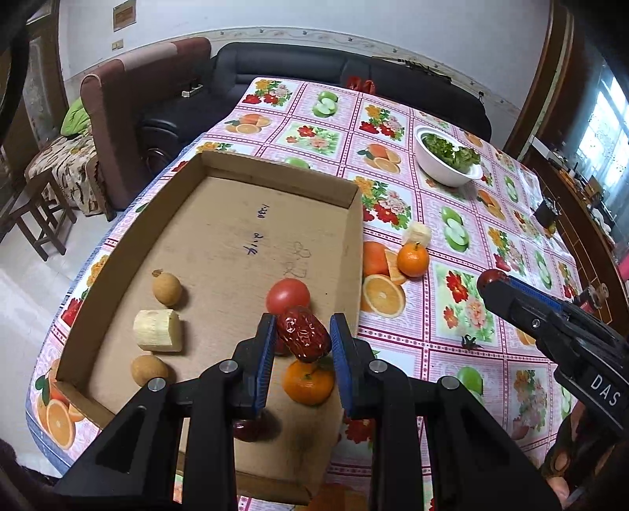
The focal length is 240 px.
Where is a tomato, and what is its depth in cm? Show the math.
Pixel: (287, 293)
Endpoints: (266, 300), (307, 289)
Size in pixels = √((307 - 266)² + (300 - 289)²) = 42 px
Physical size ≈ 3.3 cm
Depth = focal length · physical size / size in pixels = 240 · 3.3 / 42 = 18.9 cm
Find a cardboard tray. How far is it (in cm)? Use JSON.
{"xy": [197, 228], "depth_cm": 24.0}
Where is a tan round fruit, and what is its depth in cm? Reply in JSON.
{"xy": [147, 368], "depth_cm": 13.2}
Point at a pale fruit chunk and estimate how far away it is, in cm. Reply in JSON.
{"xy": [156, 329], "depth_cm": 14.6}
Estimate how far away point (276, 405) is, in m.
0.154
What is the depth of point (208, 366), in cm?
16.2
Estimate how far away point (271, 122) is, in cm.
40.6
